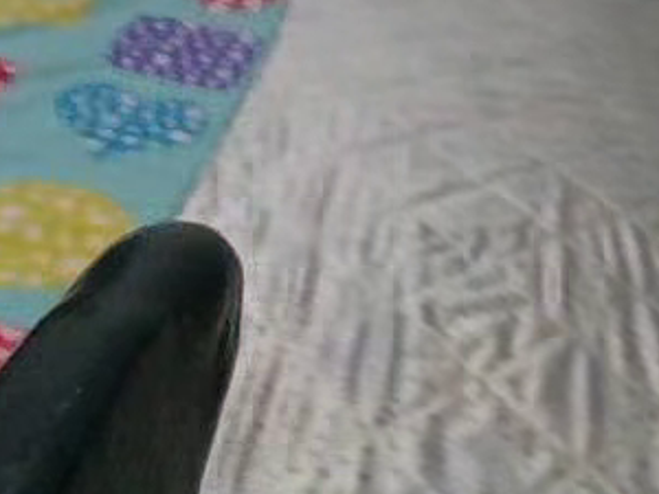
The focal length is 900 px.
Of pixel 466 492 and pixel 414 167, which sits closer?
pixel 466 492

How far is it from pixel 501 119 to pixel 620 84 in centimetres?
23.2

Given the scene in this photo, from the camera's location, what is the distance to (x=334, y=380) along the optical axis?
0.598m

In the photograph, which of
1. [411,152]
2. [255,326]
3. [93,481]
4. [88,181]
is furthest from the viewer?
[411,152]

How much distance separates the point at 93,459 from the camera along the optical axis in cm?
6.8

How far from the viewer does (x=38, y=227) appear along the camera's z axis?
0.678 metres

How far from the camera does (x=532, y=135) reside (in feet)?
3.006

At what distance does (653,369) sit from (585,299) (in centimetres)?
8.4

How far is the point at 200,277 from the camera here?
0.303 feet

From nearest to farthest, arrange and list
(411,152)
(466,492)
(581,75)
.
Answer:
(466,492) → (411,152) → (581,75)

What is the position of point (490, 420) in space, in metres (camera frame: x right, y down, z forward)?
(0.107, 0.115, 0.585)

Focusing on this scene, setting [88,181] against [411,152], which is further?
[411,152]

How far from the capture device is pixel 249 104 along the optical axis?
0.872 meters

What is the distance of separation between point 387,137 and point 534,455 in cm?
39.0

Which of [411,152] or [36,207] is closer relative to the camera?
[36,207]

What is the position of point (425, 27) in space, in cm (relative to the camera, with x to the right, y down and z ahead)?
(11.9, -27.2, 109.9)

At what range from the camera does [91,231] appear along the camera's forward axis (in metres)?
0.682

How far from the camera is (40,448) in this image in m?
0.066

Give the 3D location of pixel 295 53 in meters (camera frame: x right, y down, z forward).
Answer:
(-0.034, -0.208, 0.974)

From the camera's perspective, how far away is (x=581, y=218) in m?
0.800

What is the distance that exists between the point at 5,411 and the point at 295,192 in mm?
700

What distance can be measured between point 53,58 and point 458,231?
1.365 ft

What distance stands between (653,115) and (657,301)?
0.375 metres
